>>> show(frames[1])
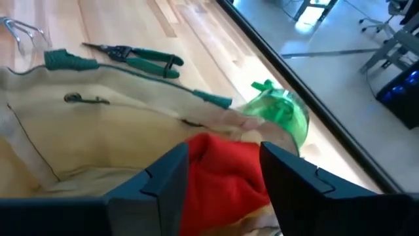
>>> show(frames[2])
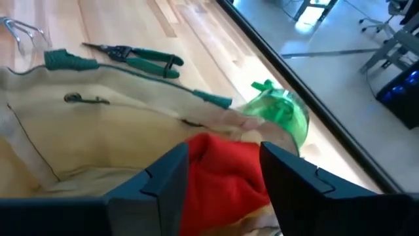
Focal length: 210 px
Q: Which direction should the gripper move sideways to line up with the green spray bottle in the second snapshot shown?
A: right
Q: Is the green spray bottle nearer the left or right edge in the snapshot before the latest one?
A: right
